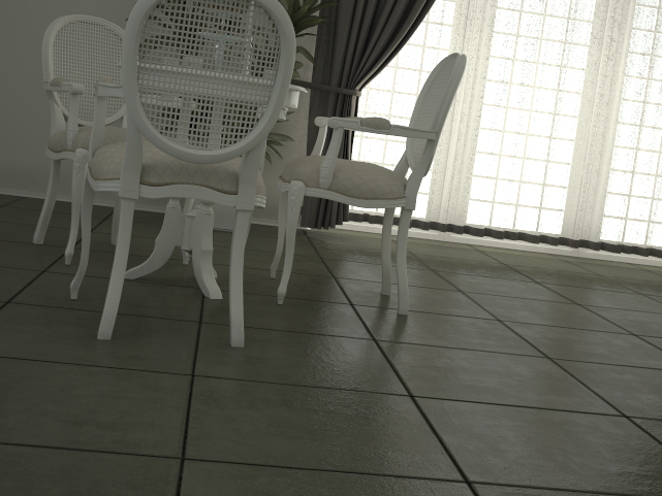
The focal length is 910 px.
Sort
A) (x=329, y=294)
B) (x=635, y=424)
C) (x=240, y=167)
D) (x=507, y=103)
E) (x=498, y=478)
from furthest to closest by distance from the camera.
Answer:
(x=507, y=103) > (x=329, y=294) > (x=240, y=167) > (x=635, y=424) > (x=498, y=478)

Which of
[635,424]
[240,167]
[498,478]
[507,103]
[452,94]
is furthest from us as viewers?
[507,103]

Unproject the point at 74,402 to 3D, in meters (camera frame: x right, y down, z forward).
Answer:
(-0.58, 0.35, 2.08)

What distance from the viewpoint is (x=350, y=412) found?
2273mm

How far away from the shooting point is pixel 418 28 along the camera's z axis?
5908mm

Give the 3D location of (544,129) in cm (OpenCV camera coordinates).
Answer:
(144, -80, 610)

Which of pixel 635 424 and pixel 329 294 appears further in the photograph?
pixel 329 294

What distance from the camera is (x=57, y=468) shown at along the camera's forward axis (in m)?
1.71

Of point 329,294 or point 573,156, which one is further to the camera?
point 573,156

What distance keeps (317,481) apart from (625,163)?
4917 mm

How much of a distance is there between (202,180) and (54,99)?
5.50 ft

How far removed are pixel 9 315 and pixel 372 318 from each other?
1.32 m

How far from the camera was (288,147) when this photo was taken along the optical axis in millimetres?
5988

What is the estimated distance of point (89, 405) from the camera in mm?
2073

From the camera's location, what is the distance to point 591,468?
2.10 meters

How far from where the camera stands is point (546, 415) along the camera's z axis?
248cm

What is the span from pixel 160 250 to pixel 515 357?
4.66ft

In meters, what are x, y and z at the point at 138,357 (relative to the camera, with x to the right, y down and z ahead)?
(-0.52, 0.30, 2.51)

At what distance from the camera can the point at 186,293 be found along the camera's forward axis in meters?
3.46

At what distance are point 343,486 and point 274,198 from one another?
4.31 meters

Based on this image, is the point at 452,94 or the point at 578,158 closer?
the point at 452,94

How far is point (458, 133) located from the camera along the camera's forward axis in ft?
19.8

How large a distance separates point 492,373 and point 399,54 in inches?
138
